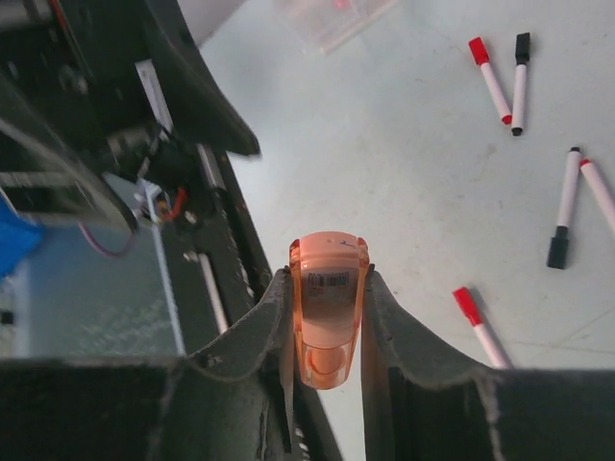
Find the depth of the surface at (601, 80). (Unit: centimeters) 34.1 cm.
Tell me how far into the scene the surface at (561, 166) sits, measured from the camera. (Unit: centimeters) 33.9 cm.
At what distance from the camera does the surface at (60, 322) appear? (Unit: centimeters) 70.2 cm.
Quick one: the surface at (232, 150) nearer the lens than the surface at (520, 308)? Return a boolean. True
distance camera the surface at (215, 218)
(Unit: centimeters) 56.5 cm.
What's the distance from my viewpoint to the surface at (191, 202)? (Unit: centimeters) 59.7 cm.
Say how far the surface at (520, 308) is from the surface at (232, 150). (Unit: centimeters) 25.6 cm.
